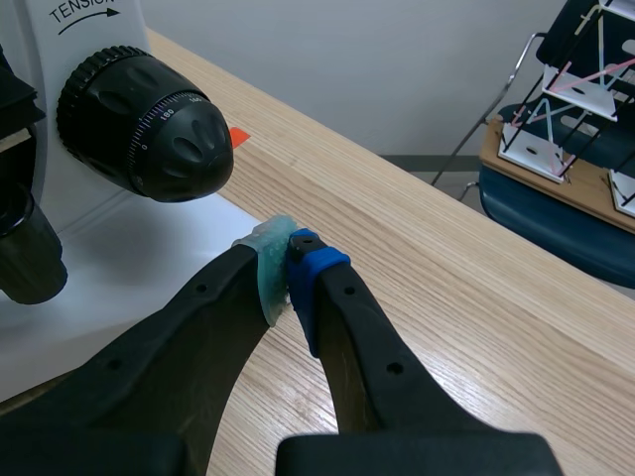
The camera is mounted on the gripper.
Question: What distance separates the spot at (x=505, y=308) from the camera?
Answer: 0.301 m

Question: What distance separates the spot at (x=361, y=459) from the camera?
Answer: 0.042 m

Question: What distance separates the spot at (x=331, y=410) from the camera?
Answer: 0.233 m

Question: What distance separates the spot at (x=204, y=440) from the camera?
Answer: 0.088 m

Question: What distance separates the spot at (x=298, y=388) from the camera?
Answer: 0.236 m

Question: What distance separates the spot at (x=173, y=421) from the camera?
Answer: 0.074 m

